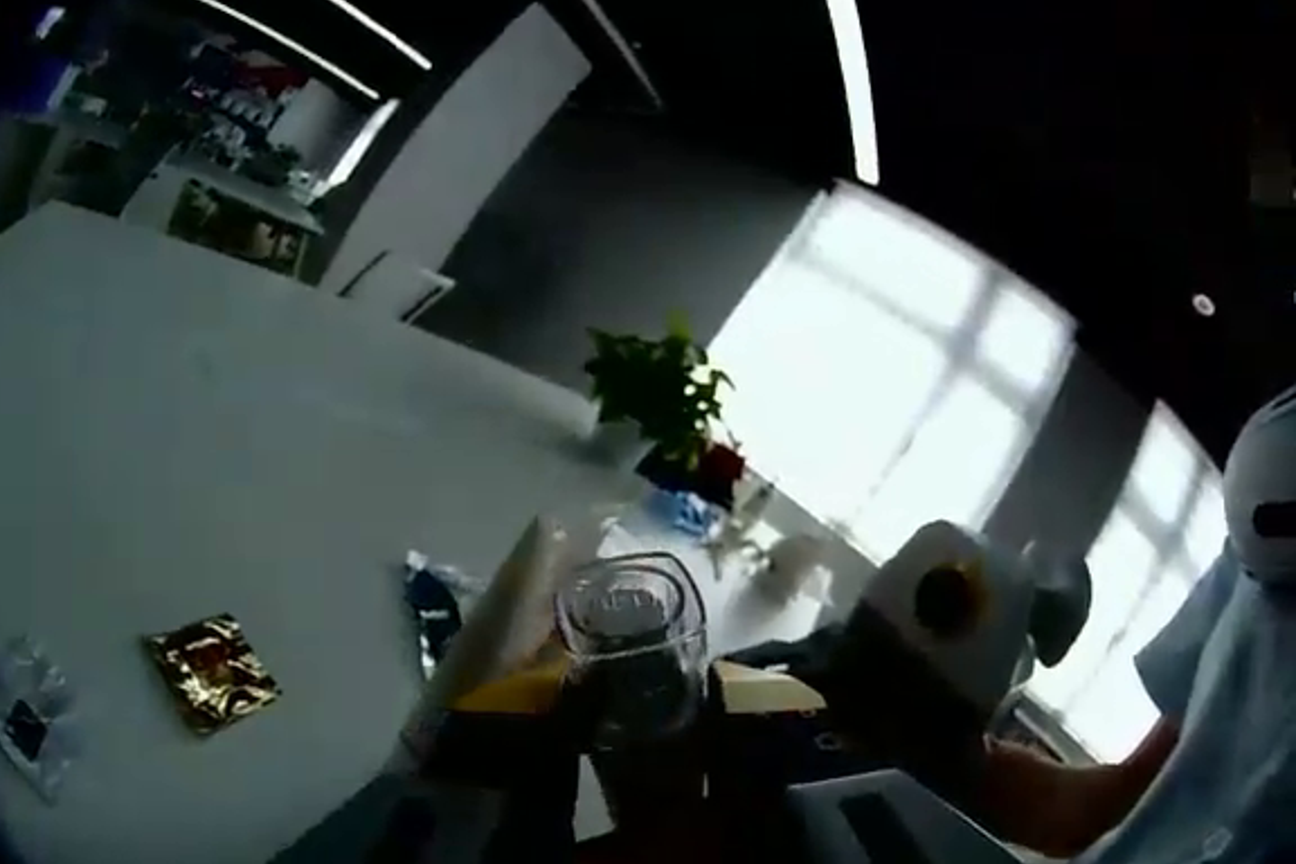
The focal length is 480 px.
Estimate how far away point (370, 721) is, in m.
0.214
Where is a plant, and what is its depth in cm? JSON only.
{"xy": [662, 383], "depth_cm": 106.7}
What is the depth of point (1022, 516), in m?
1.729
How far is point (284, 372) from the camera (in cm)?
47.9
